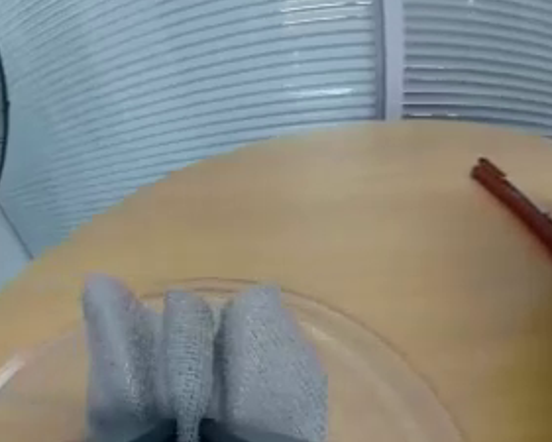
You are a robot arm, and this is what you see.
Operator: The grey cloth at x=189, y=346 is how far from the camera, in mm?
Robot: ~99 millimeters
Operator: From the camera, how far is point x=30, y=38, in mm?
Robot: ~480 millimeters
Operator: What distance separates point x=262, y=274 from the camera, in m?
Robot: ~0.196 meters
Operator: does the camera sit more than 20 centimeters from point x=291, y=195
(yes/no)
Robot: Yes
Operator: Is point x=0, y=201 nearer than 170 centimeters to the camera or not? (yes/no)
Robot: Yes
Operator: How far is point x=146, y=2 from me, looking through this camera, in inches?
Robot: ~18.8 inches
